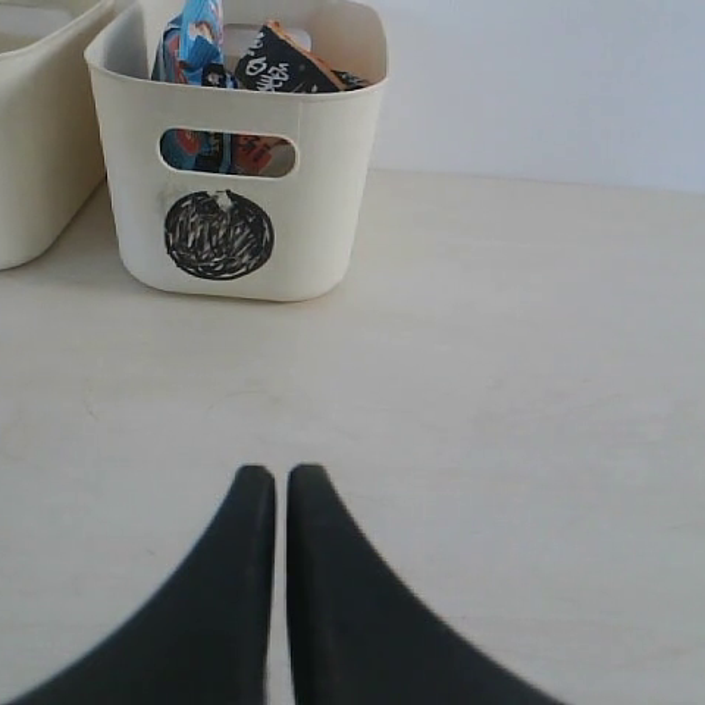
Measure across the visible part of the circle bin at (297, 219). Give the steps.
Real span ~ 15.6 cm
Opposite edges: (105, 150), (370, 150)
Apparent span = 370 - 105 = 265 px
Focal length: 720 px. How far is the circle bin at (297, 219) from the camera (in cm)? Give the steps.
Distance = focal length * real span / apparent span = 720 * 15.6 / 265 = 42.4 cm
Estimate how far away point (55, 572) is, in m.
0.307
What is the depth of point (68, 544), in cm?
31.8
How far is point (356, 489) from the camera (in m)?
0.352
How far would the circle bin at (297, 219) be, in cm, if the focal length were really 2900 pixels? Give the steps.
Distance = focal length * real span / apparent span = 2900 * 15.6 / 265 = 170.7 cm
